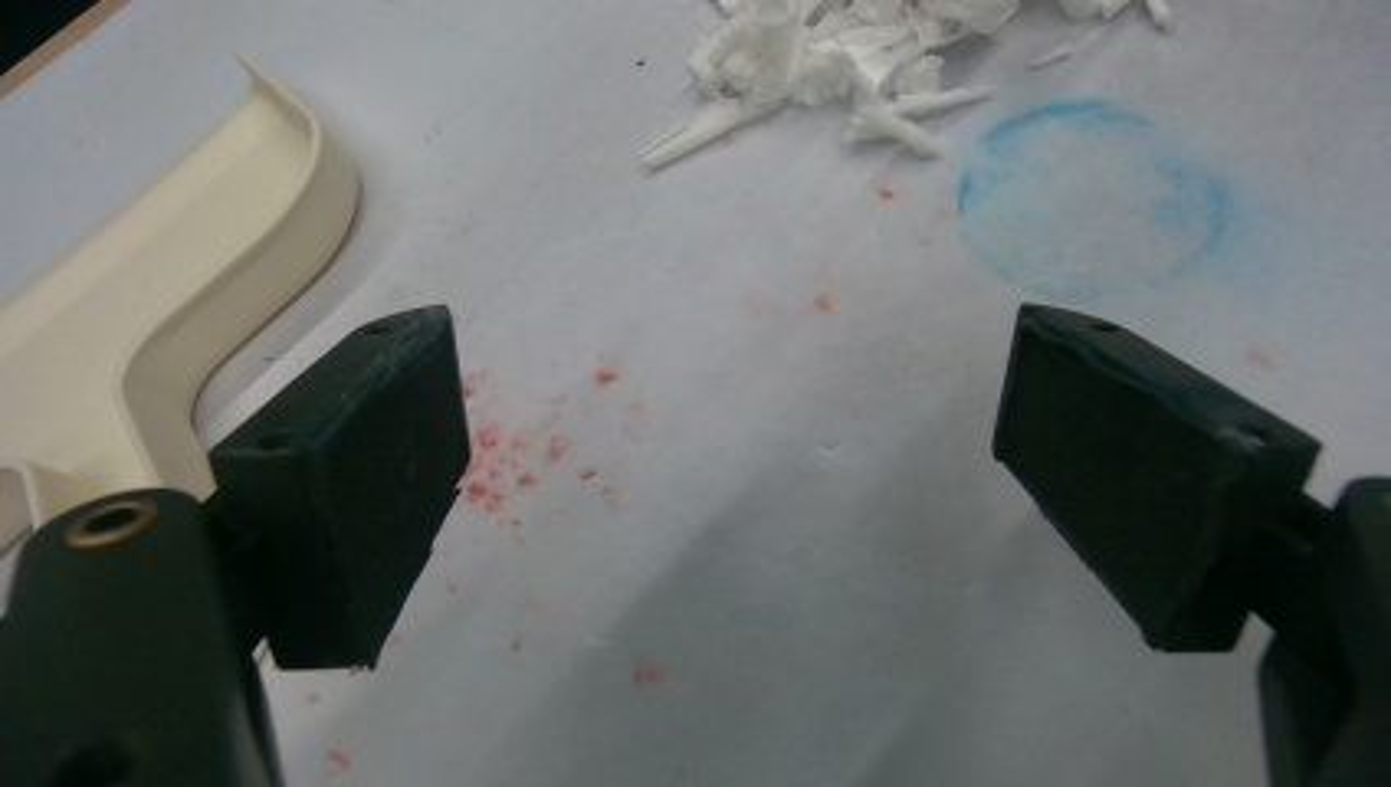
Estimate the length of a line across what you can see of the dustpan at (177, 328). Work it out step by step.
Real size ~ 10.0 cm
Edge pixels: (24, 478), (346, 164)
Size in pixels = sqrt((346 - 24)**2 + (478 - 164)**2) = 450 px
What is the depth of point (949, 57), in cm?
15.9
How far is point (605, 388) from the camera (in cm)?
14.4
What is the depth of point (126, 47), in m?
0.293
